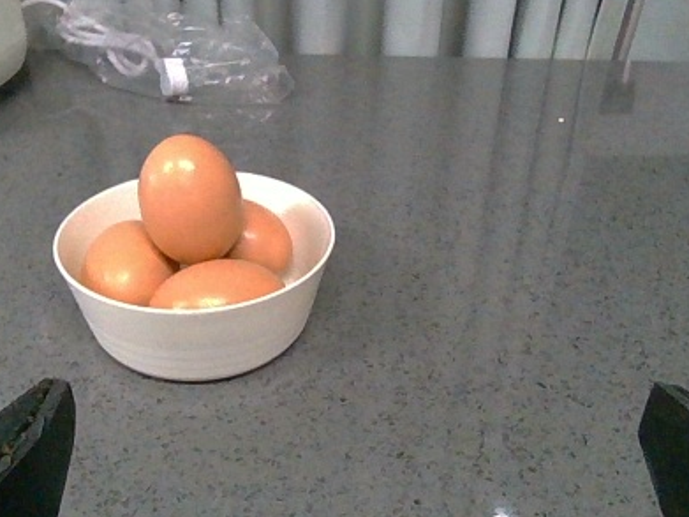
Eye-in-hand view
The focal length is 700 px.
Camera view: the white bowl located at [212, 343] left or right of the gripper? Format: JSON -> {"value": "left"}
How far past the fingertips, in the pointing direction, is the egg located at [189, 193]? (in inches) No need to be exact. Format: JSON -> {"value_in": 7}
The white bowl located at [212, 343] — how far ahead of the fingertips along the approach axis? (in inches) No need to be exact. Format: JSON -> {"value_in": 5}
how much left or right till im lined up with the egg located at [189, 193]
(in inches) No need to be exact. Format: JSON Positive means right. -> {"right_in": -2}
